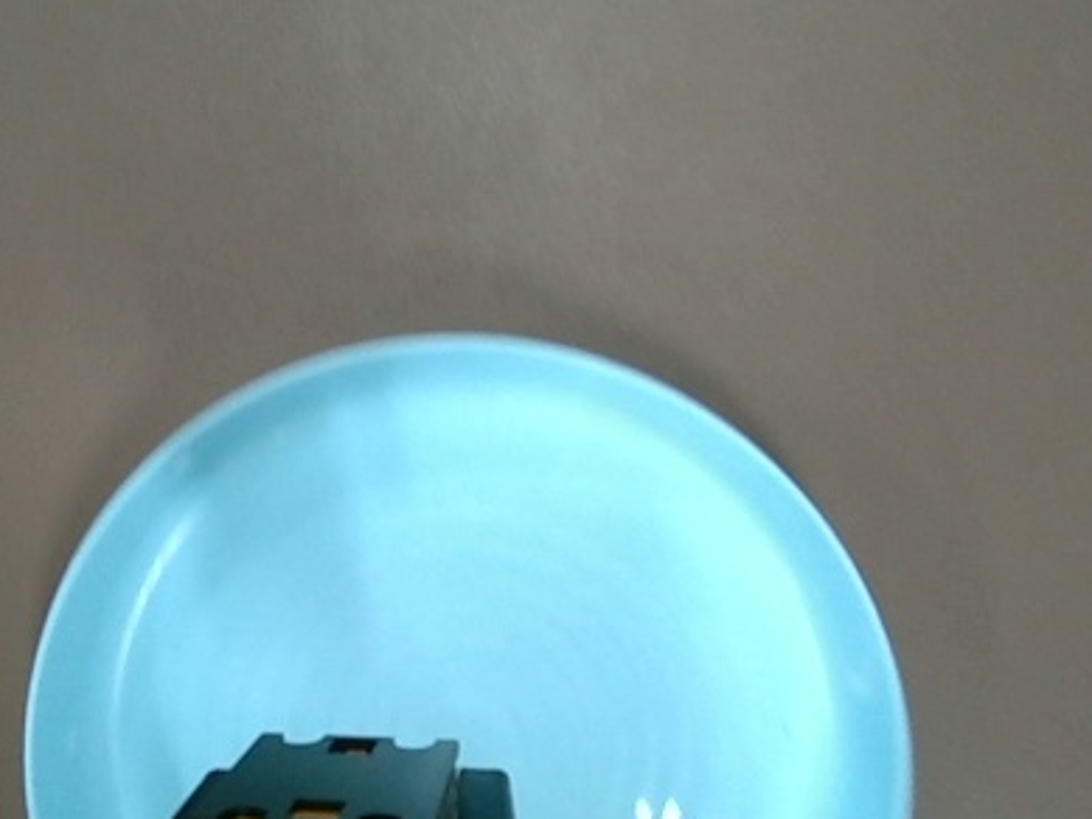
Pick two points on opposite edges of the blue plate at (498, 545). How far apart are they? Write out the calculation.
Physical size: about 17.5 cm
Opposite edges: (64, 580), (900, 686)
Apparent size = sqrt((900 - 64)^2 + (686 - 580)^2) = 843 px
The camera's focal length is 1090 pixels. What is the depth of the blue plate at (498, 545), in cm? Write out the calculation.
Depth = focal length * physical size / apparent size = 1090 * 17.5 / 843 = 22.6 cm
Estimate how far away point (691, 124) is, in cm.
23.2
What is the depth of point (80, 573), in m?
0.229
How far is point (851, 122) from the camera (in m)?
0.230
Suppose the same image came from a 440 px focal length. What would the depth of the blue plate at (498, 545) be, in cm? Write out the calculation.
Depth = focal length * physical size / apparent size = 440 * 17.5 / 843 = 9.1 cm
